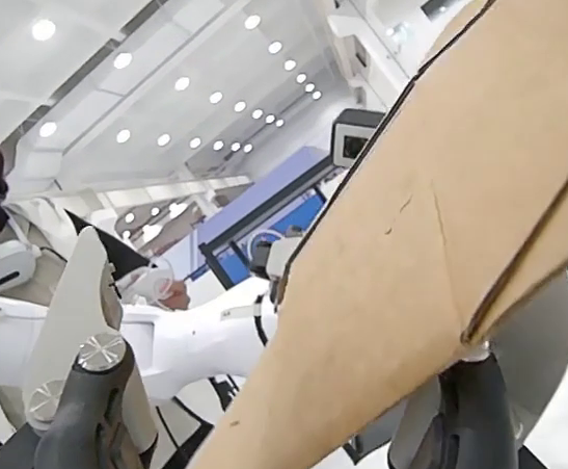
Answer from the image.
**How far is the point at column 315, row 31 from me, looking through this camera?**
roughly 579.8 cm

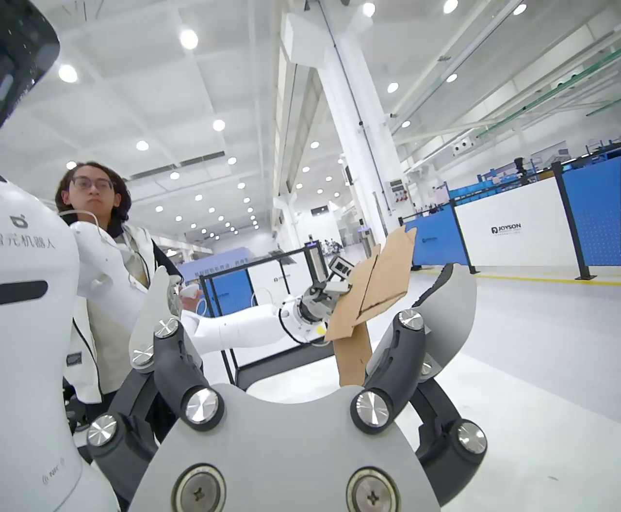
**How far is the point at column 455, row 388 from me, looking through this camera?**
roughly 47.0 cm

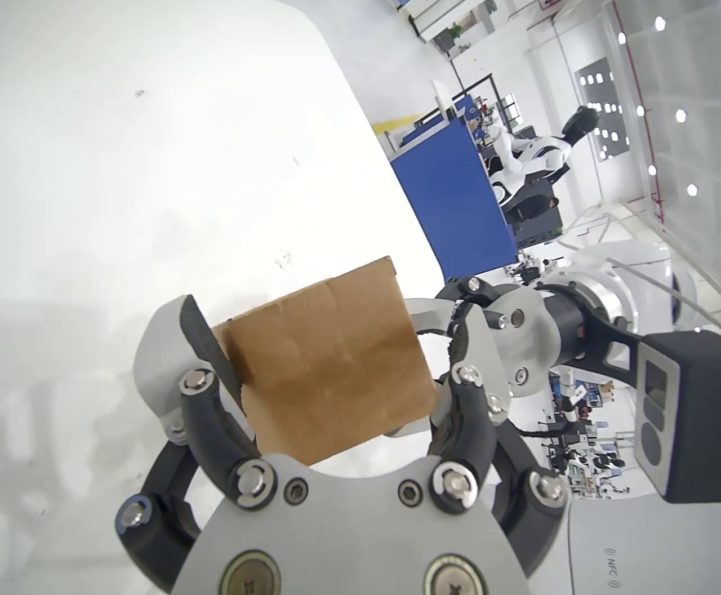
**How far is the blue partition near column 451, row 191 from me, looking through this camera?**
roughly 103.5 cm

